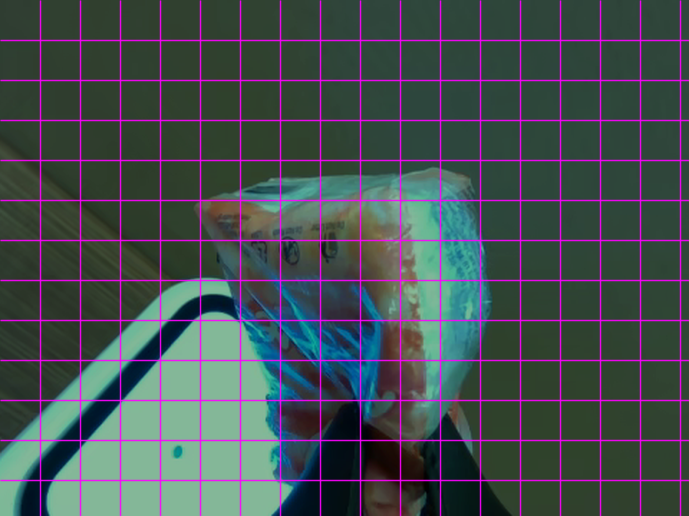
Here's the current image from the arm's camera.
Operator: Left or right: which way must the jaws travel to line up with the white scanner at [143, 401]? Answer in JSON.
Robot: {"value": "left"}
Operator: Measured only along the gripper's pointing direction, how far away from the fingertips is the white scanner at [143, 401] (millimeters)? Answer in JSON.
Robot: {"value_mm": 38}
